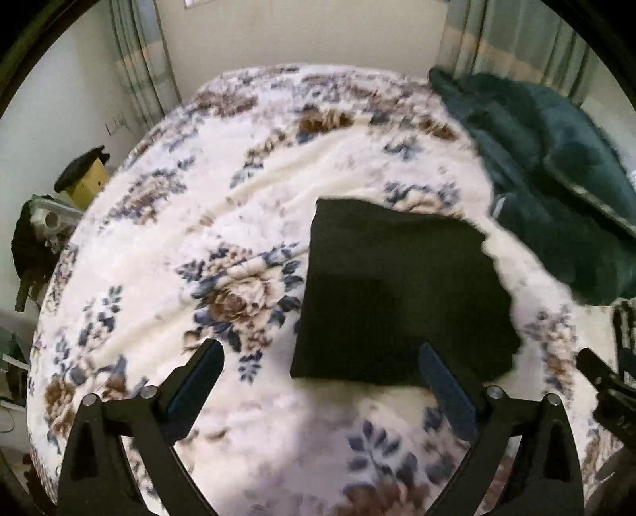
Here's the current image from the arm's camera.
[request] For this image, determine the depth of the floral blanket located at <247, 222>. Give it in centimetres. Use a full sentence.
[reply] Seen from the camera, the floral blanket located at <247, 222> lies at a depth of 35.5 cm.
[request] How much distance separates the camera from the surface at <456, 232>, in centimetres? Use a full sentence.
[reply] The image puts the surface at <456, 232> at a depth of 36.1 cm.
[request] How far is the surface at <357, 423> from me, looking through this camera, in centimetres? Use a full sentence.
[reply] In this image, the depth of the surface at <357, 423> is roughly 23.8 cm.
